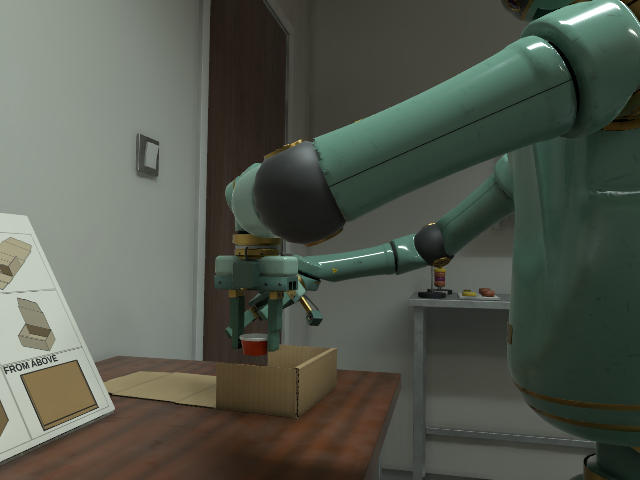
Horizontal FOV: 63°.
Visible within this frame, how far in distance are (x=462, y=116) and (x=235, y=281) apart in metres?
0.401

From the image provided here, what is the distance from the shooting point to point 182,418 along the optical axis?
0.680m

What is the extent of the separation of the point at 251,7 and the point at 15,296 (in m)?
1.537

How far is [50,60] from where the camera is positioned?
0.916 m

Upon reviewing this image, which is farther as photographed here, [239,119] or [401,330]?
[401,330]

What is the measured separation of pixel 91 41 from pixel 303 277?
24.60 inches

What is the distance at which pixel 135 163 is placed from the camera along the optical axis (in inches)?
46.09

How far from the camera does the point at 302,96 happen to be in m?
2.561

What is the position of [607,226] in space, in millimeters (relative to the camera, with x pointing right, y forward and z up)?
(270, 491, 13)

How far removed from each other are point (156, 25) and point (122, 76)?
21.3 centimetres

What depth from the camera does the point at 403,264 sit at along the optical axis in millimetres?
1116

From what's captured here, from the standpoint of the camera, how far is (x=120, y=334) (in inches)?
44.07

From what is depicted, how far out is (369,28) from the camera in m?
2.636

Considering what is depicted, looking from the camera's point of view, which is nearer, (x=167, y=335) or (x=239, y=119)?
(x=167, y=335)

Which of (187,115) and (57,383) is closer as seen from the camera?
(57,383)

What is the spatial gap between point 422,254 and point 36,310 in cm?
73.3

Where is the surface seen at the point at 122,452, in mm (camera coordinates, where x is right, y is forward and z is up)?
(-211, 559, -227)

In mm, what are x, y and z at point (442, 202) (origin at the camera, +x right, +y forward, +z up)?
(591, 2521, 181)

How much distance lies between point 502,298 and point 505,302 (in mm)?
168

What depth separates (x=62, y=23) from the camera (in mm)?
944

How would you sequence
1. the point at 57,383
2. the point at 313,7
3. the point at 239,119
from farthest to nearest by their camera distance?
the point at 313,7
the point at 239,119
the point at 57,383

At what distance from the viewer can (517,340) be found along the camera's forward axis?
2.099ft

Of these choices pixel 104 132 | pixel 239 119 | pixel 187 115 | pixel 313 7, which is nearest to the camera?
pixel 104 132
